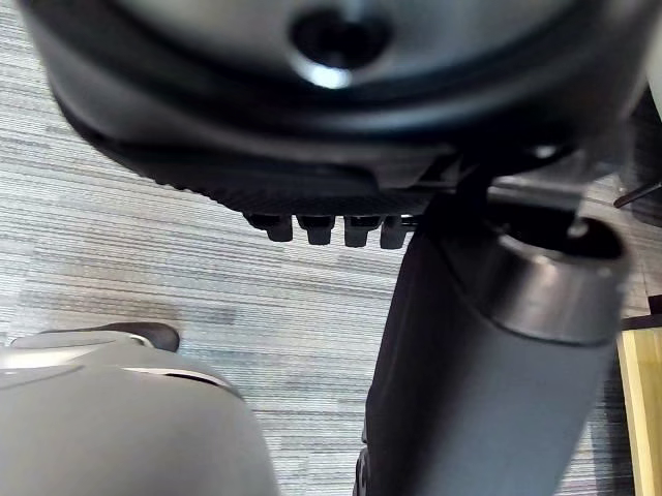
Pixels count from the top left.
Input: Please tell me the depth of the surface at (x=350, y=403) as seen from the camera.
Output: 51.8 cm
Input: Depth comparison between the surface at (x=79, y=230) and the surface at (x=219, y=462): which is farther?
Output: the surface at (x=79, y=230)
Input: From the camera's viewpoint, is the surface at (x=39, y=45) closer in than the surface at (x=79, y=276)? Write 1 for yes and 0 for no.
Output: 1
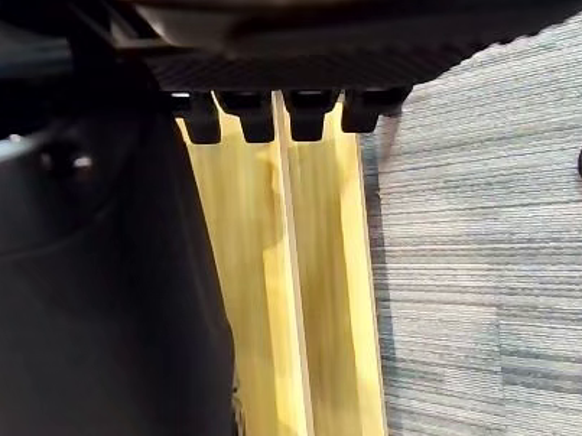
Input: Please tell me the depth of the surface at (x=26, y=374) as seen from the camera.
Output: 5.2 cm
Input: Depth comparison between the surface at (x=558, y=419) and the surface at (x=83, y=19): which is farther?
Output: the surface at (x=558, y=419)
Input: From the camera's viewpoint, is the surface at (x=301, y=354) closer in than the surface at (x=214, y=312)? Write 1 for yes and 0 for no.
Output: 0
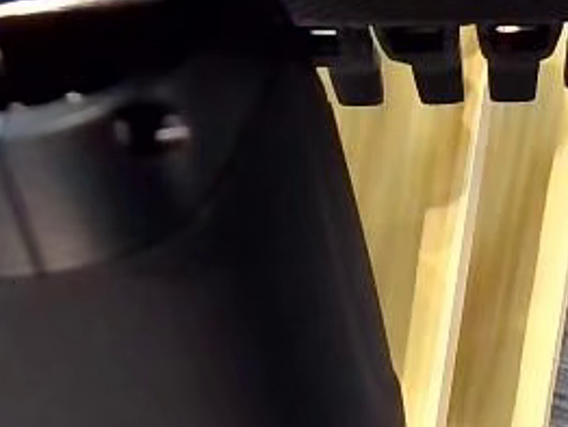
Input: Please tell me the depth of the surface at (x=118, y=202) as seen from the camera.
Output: 5.2 cm
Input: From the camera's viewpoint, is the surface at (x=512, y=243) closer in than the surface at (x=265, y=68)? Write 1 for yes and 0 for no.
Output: 0
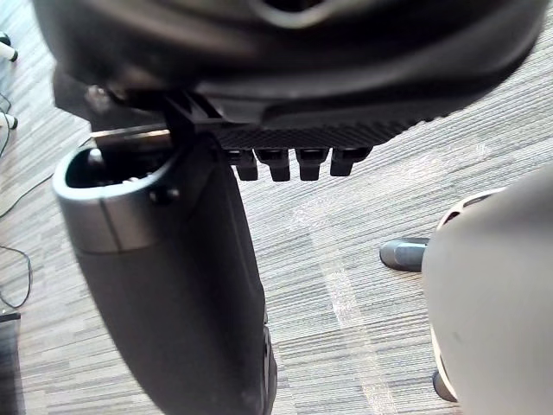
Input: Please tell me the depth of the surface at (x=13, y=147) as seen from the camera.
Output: 110.2 cm
